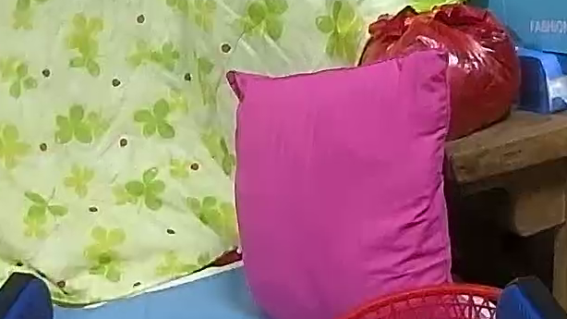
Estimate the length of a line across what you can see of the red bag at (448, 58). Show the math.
Real span ≈ 19.6 cm
Opposite edges: (396, 15), (510, 108)
Span in pixels = sqrt((510 - 396)^2 + (108 - 15)^2) = 147 px
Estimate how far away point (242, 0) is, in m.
1.05
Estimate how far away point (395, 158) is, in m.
0.60
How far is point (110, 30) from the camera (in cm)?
131.7
